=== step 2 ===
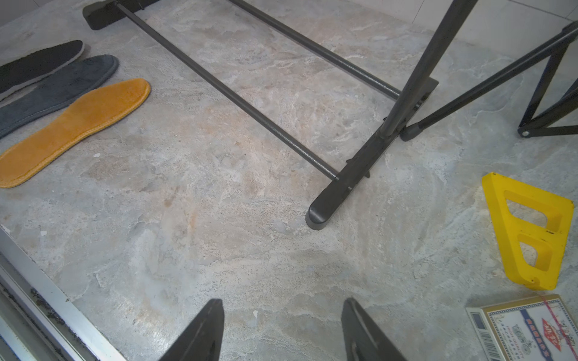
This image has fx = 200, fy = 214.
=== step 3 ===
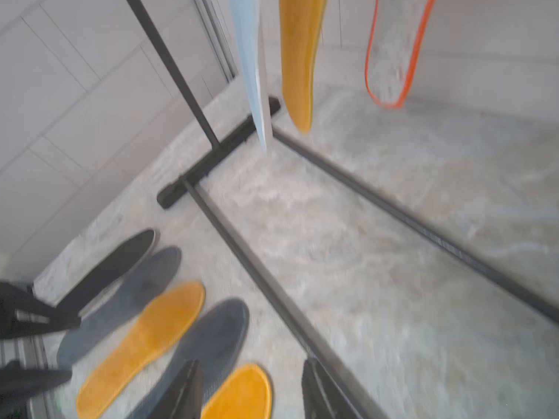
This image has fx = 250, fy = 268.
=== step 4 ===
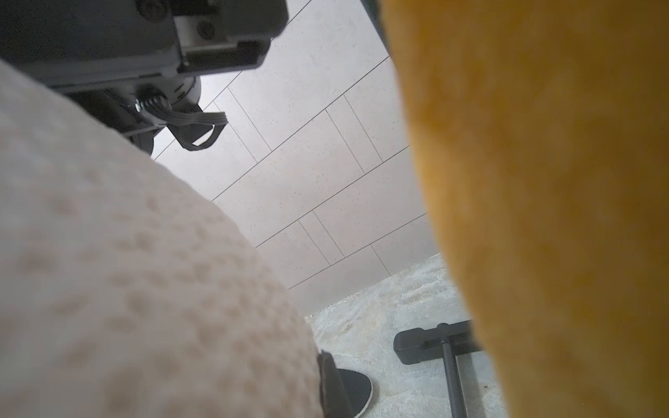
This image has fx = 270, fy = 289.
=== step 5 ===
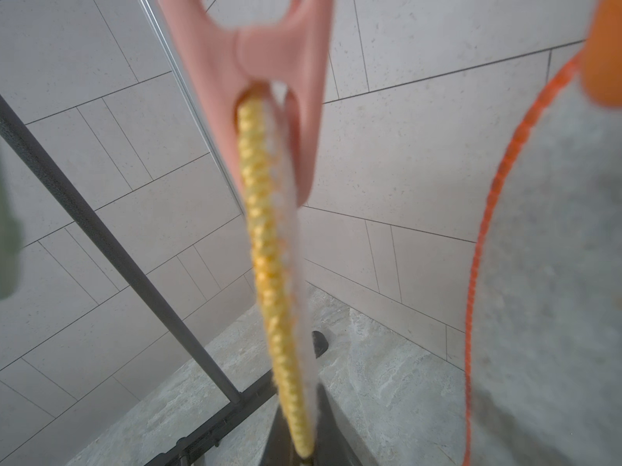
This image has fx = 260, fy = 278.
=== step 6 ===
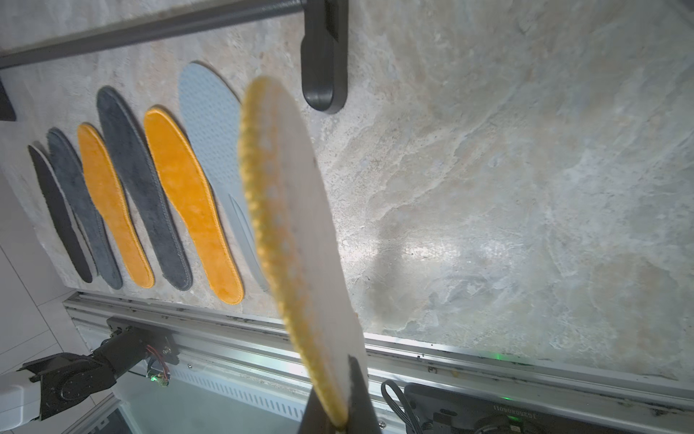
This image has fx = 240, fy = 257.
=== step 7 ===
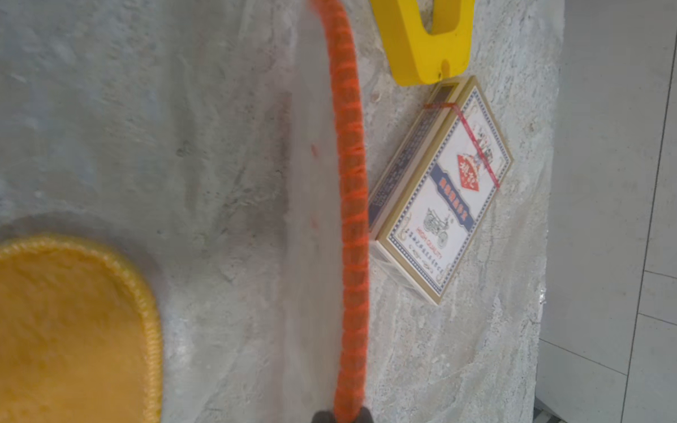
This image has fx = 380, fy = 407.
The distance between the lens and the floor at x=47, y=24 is 9.9 cm.
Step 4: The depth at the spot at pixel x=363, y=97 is 47.1 cm.
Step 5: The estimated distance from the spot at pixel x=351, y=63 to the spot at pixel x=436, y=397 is 36.6 cm.
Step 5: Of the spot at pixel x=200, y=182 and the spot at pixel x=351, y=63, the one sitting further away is the spot at pixel x=200, y=182.
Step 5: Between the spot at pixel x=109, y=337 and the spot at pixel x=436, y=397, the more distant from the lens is the spot at pixel x=109, y=337.
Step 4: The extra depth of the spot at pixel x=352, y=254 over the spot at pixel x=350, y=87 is 11.9 cm.
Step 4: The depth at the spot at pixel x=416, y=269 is 49.3 cm.
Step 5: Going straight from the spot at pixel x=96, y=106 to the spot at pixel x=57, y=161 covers 10.1 cm.
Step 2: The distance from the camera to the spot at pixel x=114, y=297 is 22.5 cm.
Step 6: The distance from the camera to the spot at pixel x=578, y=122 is 15.2 cm.
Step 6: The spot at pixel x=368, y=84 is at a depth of 19.0 cm.
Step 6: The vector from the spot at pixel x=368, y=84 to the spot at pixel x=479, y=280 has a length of 17.6 cm.
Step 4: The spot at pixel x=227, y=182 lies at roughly 54.3 cm from the camera.
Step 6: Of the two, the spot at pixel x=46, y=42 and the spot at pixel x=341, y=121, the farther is the spot at pixel x=46, y=42.
